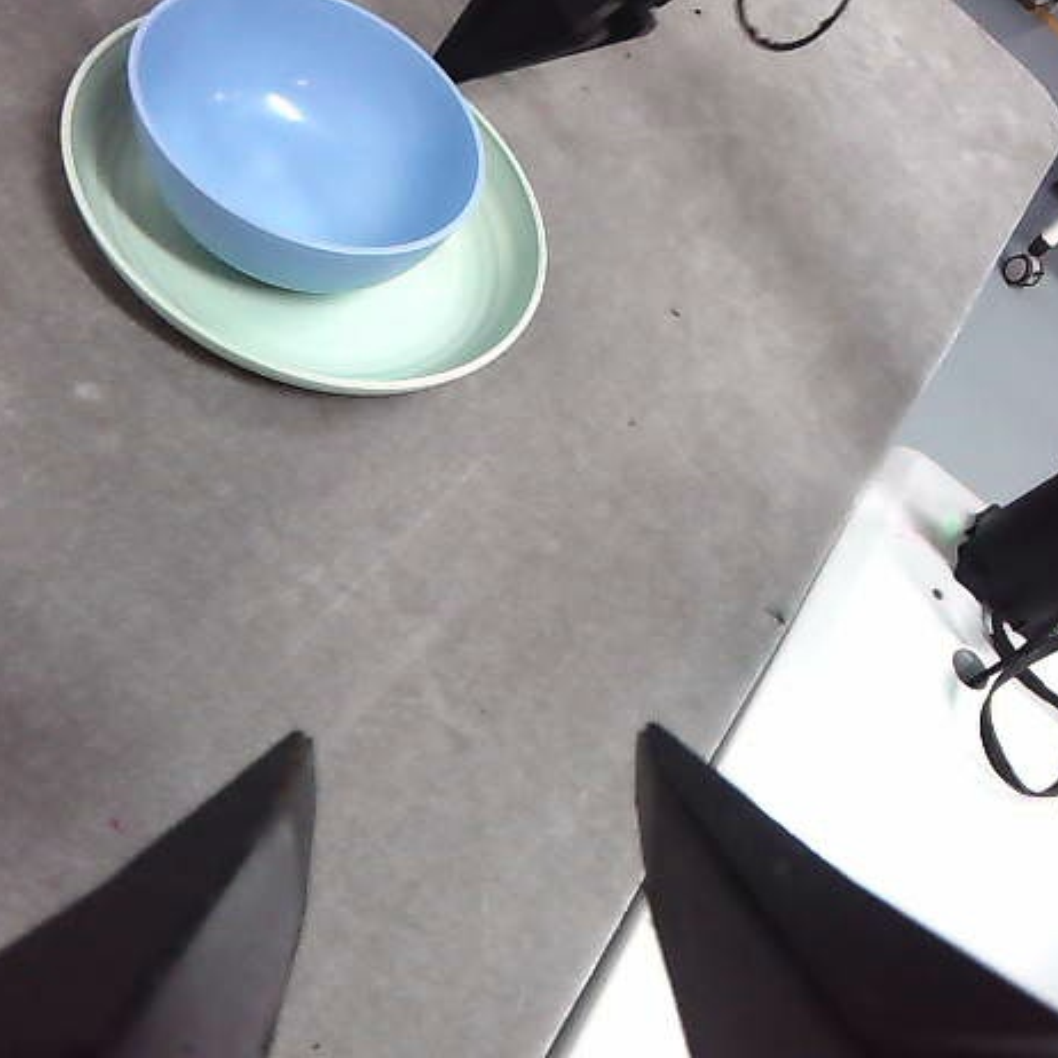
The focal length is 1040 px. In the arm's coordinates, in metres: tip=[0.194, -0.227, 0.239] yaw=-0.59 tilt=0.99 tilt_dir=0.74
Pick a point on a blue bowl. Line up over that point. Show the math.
Blue bowl: pixel (312, 147)
Spot straight below the gripper: (217, 1024)
Gap right in the picture ≈ -0.010 m (as if seen from straight overhead; perspective puts the point's pixel right of the landing spot)
Gap up in the picture ≈ 0.344 m
Picture right, in the arm's axes = (cos(yaw), sin(yaw)) = (cos(-0.59), sin(-0.59)) = (0.831, -0.556)
Picture up, in the arm's axes = (-sin(yaw), cos(yaw)) = (0.556, 0.831)
Move = gap right × picture right + gap up × picture up = -0.010 × (0.831, -0.556) + 0.344 × (0.556, 0.831) = (0.183, 0.291) m
Target = tip + move = (0.194, -0.227) + (0.183, 0.291) = (0.377, 0.064) m
Length of the move = √(0.183² + 0.291²) = 0.344 m
Lined up already (within 0.02 m)? 0.344 ≥ 0.02, so no
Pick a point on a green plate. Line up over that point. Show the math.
Green plate: pixel (449, 314)
Spot straight below the gripper: (217, 1024)
Gap right in the picture ≈ 0.059 m
Gap up in the picture ≈ 0.277 m
Picture right, in the arm's axes = (cos(yaw), sin(yaw)) = (cos(-0.59), sin(-0.59)) = (0.831, -0.556)
Picture up, in the arm's axes = (-sin(yaw), cos(yaw)) = (0.556, 0.831)
Move = gap right × picture right + gap up × picture up = 0.059 × (0.831, -0.556) + 0.277 × (0.556, 0.831) = (0.203, 0.197) m
Target = tip + move = (0.194, -0.227) + (0.203, 0.197) = (0.397, -0.030) m
Length of the move = √(0.203² + 0.197²) = 0.283 m
Lined up already (within 0.02 m)? 0.283 ≥ 0.02, so no
